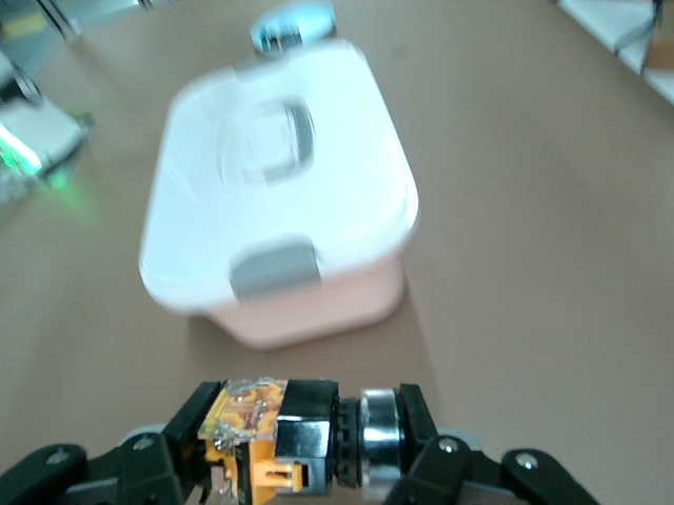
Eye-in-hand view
Q1. Is the white box at (279, 200) narrow enough for the jaws at an opening of 0.1 m? Write 1 for yes and 0 for no.
A1. 0

Q2. In image coordinates, must the orange switch move up or down to reach the white box at (279, 200)?
A2. up

Q3. In camera depth, does carrying the orange switch to the white box at (279, 200) take it farther from the lens or closer to the lens?
A3. farther

